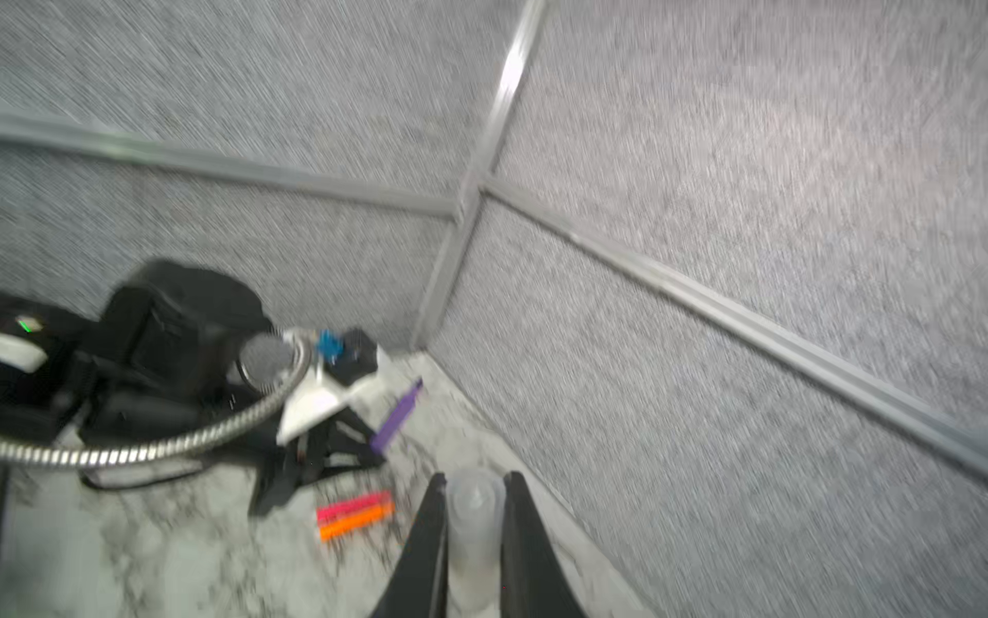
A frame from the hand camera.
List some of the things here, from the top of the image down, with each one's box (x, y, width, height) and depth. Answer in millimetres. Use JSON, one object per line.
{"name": "red marker", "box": [316, 490, 77, 35], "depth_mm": 518}
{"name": "orange marker", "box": [320, 502, 74, 39], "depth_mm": 538}

